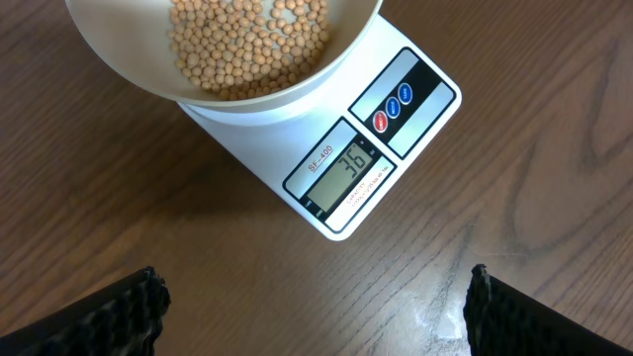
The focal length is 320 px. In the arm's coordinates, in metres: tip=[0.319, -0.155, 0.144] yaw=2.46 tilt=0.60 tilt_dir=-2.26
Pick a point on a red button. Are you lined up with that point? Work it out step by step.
Red button: at (379, 117)
Going straight down, the gripper lands at: (318, 250)
Offset right in the picture ≈ 0.045 m
Offset up in the picture ≈ 0.100 m
Picture right, in the arm's axes = (cos(yaw), sin(yaw)) = (cos(2.46), sin(2.46)) = (-0.777, 0.630)
Picture up, in the arm's axes = (-sin(yaw), cos(yaw)) = (-0.630, -0.777)
Move = offset right × picture right + offset up × picture up = 0.045 × (-0.777, 0.630) + 0.100 × (-0.630, -0.777) = (-0.098, -0.049) m
New position = tip + move = (0.319, -0.155) + (-0.098, -0.049) = (0.221, -0.204) m
Distance to move = √((-0.098)² + (-0.049)²) = 0.110 m
Lined up (within 0.02 m)? 0.110 ≥ 0.02, so no
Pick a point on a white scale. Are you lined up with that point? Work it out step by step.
White scale: at (330, 157)
Going straight down, the gripper lands at: (318, 250)
Offset right in the picture ≈ 0.009 m
Offset up in the picture ≈ 0.068 m
Picture right, in the arm's axes = (cos(yaw), sin(yaw)) = (cos(2.46), sin(2.46)) = (-0.777, 0.630)
Picture up, in the arm's axes = (-sin(yaw), cos(yaw)) = (-0.630, -0.777)
Move = offset right × picture right + offset up × picture up = 0.009 × (-0.777, 0.630) + 0.068 × (-0.630, -0.777) = (-0.050, -0.047) m
New position = tip + move = (0.319, -0.155) + (-0.050, -0.047) = (0.269, -0.202) m
Distance to move = √((-0.050)² + (-0.047)²) = 0.069 m
Lined up (within 0.02 m)? 0.069 ≥ 0.02, so no
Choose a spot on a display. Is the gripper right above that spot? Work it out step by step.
Display: at (352, 163)
Going straight down, the gripper lands at: (318, 250)
Offset right in the picture ≈ 0.025 m
Offset up in the picture ≈ 0.064 m
Picture right, in the arm's axes = (cos(yaw), sin(yaw)) = (cos(2.46), sin(2.46)) = (-0.777, 0.630)
Picture up, in the arm's axes = (-sin(yaw), cos(yaw)) = (-0.630, -0.777)
Move = offset right × picture right + offset up × picture up = 0.025 × (-0.777, 0.630) + 0.064 × (-0.630, -0.777) = (-0.060, -0.034) m
New position = tip + move = (0.319, -0.155) + (-0.060, -0.034) = (0.259, -0.189) m
Distance to move = √((-0.060)² + (-0.034)²) = 0.069 m
Lined up (within 0.02 m)? 0.069 ≥ 0.02, so no
